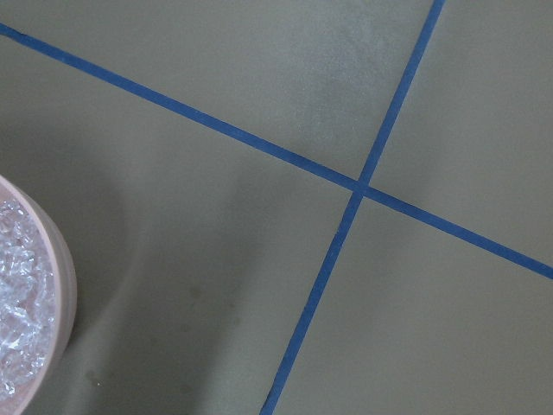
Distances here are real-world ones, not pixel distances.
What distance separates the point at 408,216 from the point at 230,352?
196 millimetres

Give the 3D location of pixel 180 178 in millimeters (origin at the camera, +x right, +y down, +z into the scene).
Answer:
(-85, -24, 350)

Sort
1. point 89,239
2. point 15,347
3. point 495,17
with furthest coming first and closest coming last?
point 495,17
point 89,239
point 15,347

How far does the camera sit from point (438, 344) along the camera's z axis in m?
0.349

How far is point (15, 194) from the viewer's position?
24.6 cm

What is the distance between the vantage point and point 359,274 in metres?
0.351

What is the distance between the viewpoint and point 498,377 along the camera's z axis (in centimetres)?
34.9

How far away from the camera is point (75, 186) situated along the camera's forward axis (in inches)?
13.50

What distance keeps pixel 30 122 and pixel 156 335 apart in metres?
0.215

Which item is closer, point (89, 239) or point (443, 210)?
point (89, 239)

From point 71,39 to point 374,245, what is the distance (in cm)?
32.8

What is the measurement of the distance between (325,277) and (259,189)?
9.6cm

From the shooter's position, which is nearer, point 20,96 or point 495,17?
point 20,96

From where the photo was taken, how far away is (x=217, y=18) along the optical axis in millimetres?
368

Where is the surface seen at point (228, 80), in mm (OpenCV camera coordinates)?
(-44, -114, 362)

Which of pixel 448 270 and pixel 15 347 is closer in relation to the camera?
pixel 15 347

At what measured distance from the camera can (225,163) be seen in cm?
35.4

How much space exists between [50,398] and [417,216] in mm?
346

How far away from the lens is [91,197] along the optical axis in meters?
0.343

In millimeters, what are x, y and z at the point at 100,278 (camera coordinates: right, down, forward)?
(-149, 61, 336)

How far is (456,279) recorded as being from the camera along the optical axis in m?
0.356

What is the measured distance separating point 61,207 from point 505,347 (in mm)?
406

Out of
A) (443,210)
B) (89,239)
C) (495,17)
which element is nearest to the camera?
(89,239)
